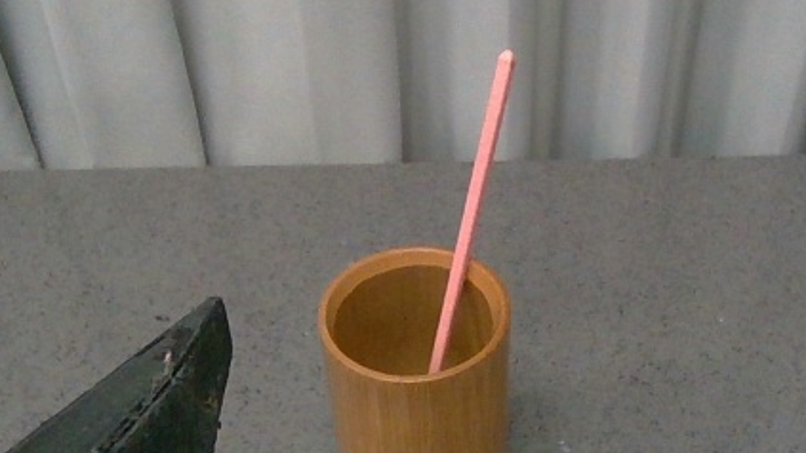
Question: how far is the cup seen at 420,434 in front of gripper along the direction its pointing
Answer: 12.7 centimetres

Question: For alignment with the cup seen at 420,434, is a left correction of the hand required? Write 1 for yes and 0 for no.
Answer: 1

